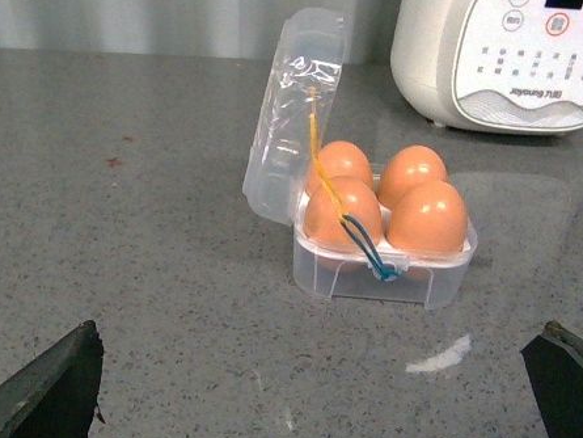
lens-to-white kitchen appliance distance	41.4 cm
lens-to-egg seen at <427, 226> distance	26.4 cm
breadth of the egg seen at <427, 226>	3.8 cm
